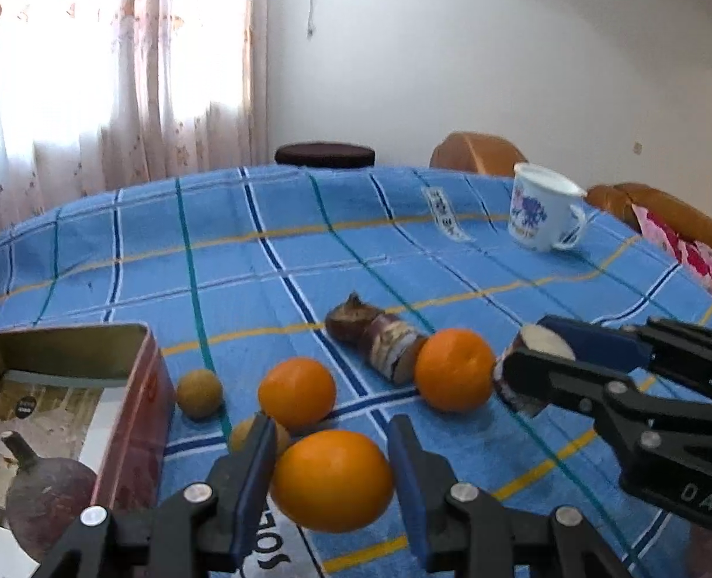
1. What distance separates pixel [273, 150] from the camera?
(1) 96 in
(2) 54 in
(1) 96 in
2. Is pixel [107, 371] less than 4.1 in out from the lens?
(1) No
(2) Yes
(1) No
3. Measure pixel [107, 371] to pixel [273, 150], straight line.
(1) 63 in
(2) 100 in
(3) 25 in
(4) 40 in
(2) 100 in
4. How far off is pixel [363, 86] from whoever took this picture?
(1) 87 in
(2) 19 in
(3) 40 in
(1) 87 in
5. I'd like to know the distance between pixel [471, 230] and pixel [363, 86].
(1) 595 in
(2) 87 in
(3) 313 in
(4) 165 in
(2) 87 in
